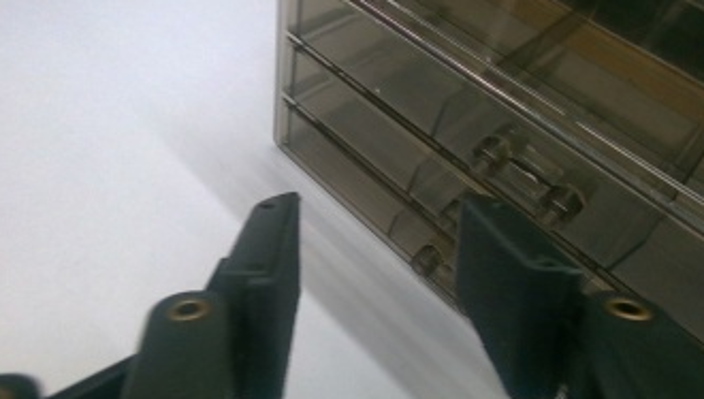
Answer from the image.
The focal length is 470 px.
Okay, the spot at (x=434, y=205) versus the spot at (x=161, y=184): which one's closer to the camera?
the spot at (x=434, y=205)
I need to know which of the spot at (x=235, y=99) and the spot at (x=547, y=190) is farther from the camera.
the spot at (x=235, y=99)
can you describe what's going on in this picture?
two dark gripper fingers reach over a plain white surface. in front of them is a see-through, smoky-tinted set of drawers with clear knobs. something brownish shows in the upper right.
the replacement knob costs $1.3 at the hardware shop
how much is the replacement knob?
$1.3
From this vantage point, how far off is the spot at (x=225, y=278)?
2.8in
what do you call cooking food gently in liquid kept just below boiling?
simmering
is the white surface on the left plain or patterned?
plain, no pattern
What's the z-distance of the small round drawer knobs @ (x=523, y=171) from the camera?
5.7in
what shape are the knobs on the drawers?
they're round, like short little cylinders.
